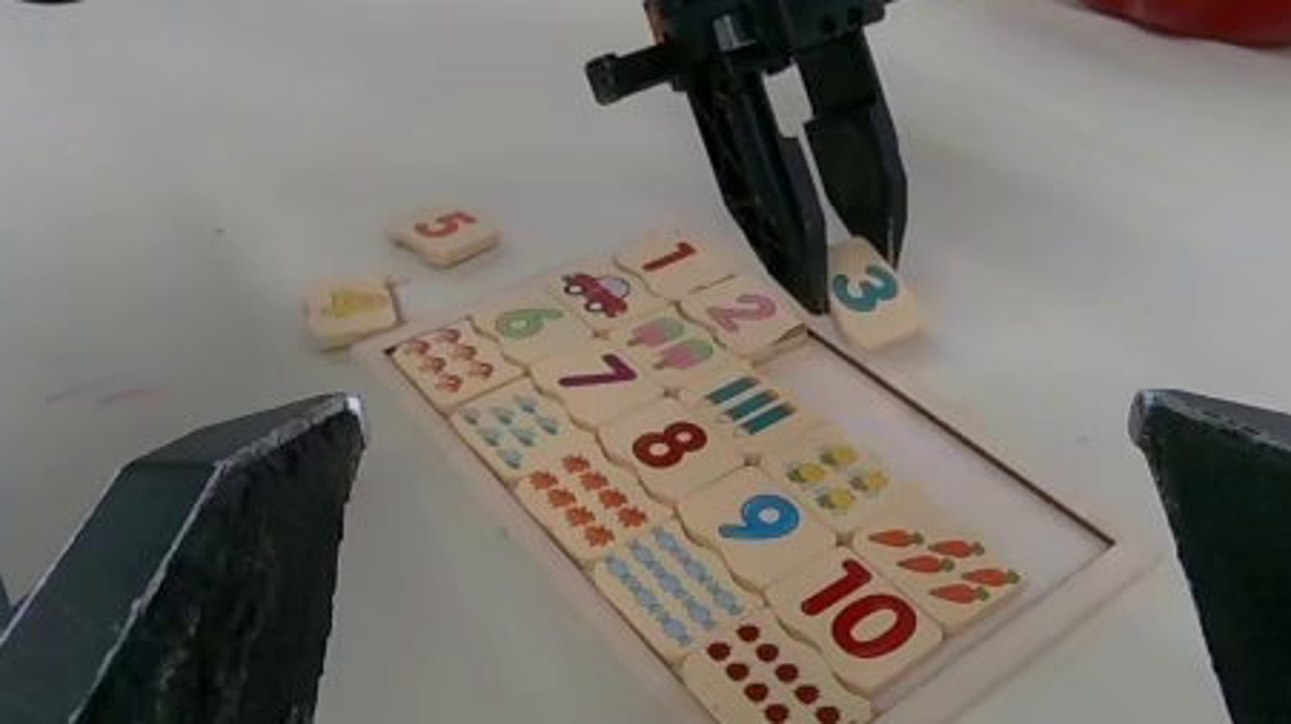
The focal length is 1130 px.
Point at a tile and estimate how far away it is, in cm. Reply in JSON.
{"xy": [834, 602], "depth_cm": 26.5}
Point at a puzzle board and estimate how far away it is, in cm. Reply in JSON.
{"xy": [739, 522], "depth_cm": 28.5}
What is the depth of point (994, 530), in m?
0.284
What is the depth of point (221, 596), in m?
0.072
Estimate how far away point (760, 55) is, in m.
0.309
